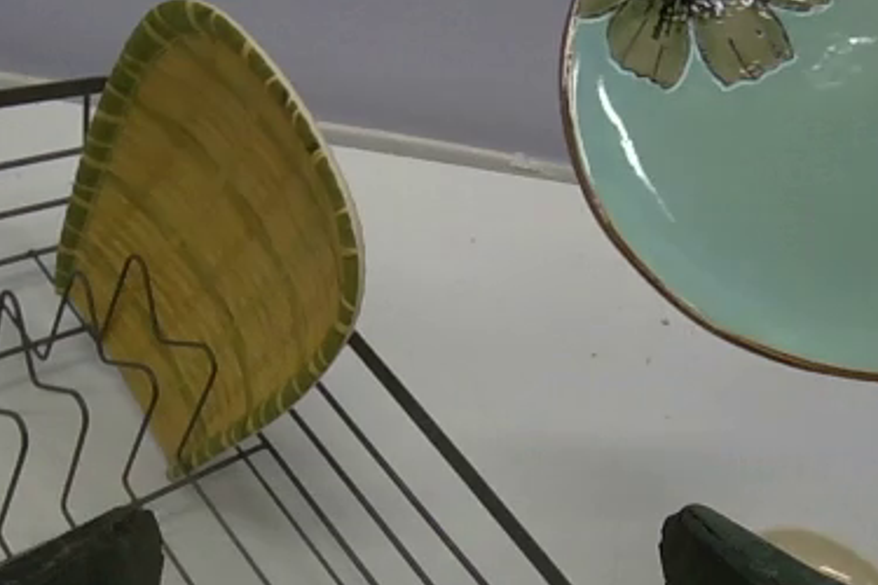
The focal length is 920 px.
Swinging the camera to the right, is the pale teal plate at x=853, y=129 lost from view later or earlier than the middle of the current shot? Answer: Later
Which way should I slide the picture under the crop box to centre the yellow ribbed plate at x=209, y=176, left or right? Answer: Right
